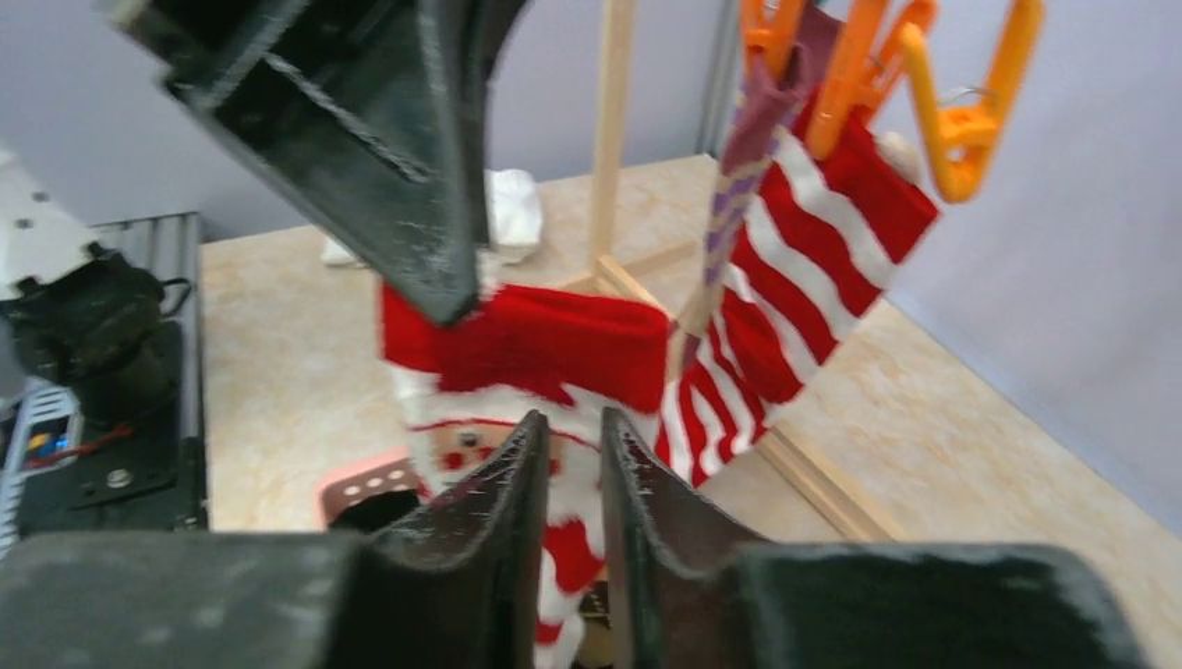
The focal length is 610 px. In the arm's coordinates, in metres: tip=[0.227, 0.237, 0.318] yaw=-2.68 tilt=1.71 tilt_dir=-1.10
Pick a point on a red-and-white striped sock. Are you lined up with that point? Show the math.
Red-and-white striped sock: at (839, 216)
Where the gripper would land, going straight down: (575, 421)
Gap right in the picture ~ 0.095 m
Gap up in the picture ~ 0.096 m
Picture right, in the arm's axes = (cos(yaw), sin(yaw)) = (cos(-2.68), sin(-2.68)) = (-0.895, -0.445)
Picture up, in the arm's axes = (-sin(yaw), cos(yaw)) = (0.445, -0.895)
Move = gap right * picture right + gap up * picture up = 0.095 * (-0.895, -0.445) + 0.096 * (0.445, -0.895) = (-0.042, -0.128) m
New position = tip + move = (0.227, 0.237) + (-0.042, -0.128) = (0.185, 0.109) m
Distance to move = sqrt((-0.042)**2 + (-0.128)**2) = 0.135 m
Lined up (within 0.02 m)? 0.135 >= 0.02, so no
